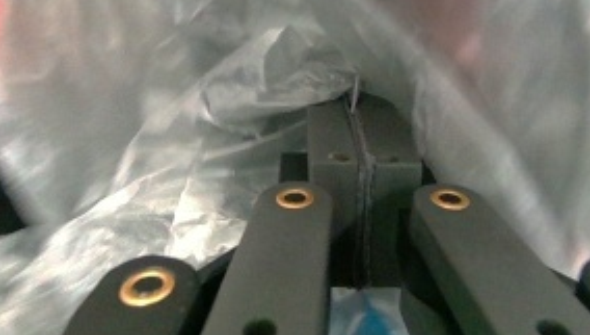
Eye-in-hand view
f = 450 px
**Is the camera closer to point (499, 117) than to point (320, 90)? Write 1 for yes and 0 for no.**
1

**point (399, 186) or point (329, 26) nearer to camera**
point (399, 186)

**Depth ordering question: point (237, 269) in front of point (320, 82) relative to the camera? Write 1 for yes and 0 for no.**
1

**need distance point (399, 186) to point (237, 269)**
3.8 cm

